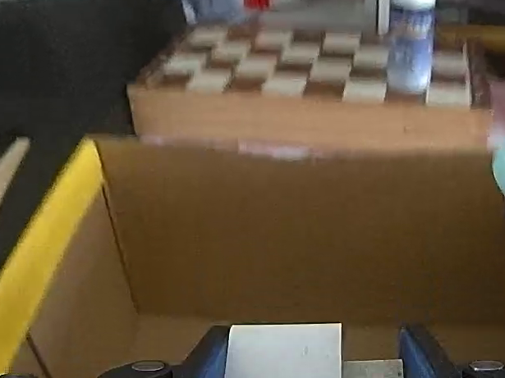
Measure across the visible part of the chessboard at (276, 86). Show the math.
Real span ~ 28.1 cm
Endpoints: (138, 79), (489, 99)
Apparent span = sqrt((489 - 138)**2 + (99 - 79)**2) = 352 px
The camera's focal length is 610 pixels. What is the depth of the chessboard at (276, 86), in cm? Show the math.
Distance = focal length * real span / apparent span = 610 * 28.1 / 352 = 48.7 cm
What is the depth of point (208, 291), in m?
0.320
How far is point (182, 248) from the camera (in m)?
0.303
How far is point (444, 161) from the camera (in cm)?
26.2
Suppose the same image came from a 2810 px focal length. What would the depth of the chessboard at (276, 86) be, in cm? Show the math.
Distance = focal length * real span / apparent span = 2810 * 28.1 / 352 = 224.3 cm
